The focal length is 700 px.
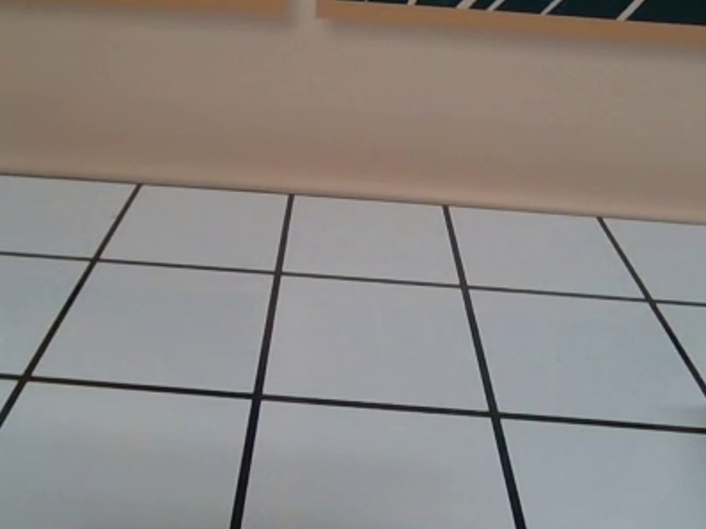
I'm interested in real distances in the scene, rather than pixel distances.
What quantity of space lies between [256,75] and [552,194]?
219 millimetres

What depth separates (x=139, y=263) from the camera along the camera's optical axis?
373 mm

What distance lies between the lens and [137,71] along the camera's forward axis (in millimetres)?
465

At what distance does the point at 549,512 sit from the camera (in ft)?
0.822

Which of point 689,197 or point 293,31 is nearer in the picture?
point 293,31

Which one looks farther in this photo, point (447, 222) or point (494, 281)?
point (447, 222)

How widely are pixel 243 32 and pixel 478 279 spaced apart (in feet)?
0.712

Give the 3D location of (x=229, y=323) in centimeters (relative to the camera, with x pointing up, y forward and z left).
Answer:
(-2.9, 33.3, 5.9)

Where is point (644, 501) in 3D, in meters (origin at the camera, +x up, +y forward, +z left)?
(-0.088, 0.260, -0.108)

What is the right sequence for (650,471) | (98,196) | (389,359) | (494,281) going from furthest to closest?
(98,196)
(494,281)
(389,359)
(650,471)

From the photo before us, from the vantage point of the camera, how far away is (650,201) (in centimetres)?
50.7

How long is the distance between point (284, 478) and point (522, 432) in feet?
0.331

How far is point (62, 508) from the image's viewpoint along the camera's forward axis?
230mm

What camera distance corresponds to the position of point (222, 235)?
1.338 feet

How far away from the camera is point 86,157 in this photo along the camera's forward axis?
0.493 m

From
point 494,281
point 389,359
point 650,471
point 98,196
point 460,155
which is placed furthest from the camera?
point 460,155

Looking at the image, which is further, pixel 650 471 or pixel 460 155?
pixel 460 155

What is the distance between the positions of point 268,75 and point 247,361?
229 mm

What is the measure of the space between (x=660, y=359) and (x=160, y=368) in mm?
233

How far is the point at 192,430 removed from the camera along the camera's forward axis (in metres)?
0.270

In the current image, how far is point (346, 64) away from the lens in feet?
1.523

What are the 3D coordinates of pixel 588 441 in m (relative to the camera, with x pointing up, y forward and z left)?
(-0.072, 0.285, -0.095)

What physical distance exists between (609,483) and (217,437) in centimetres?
15.1
